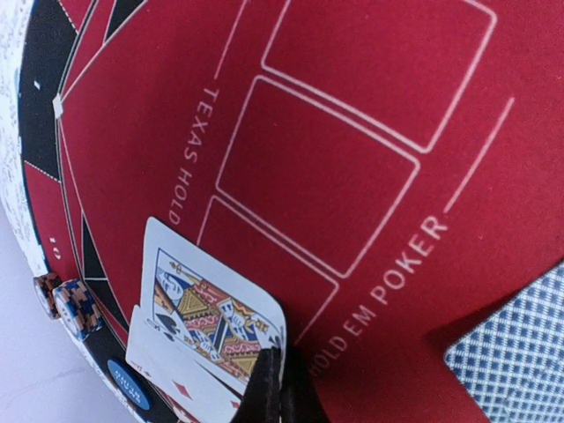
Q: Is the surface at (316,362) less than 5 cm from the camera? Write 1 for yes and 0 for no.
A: 0
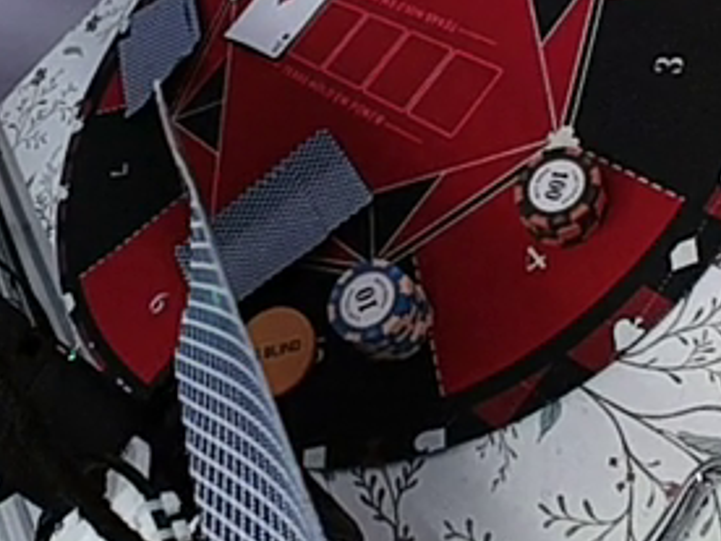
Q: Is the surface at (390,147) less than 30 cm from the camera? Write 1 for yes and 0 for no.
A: 0
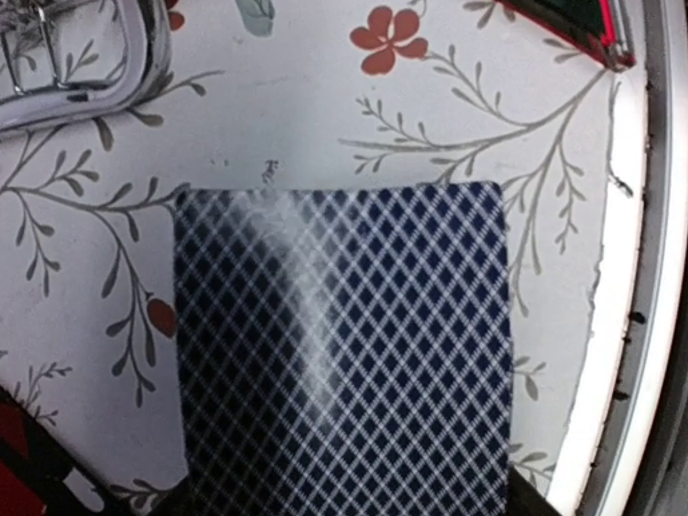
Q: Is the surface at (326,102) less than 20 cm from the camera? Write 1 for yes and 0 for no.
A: 1
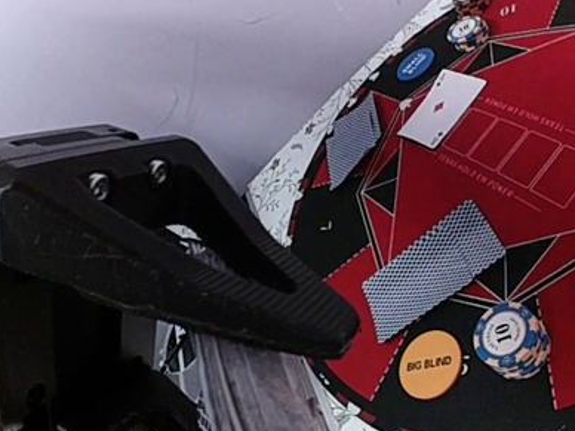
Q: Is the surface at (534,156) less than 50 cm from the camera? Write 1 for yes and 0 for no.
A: 1
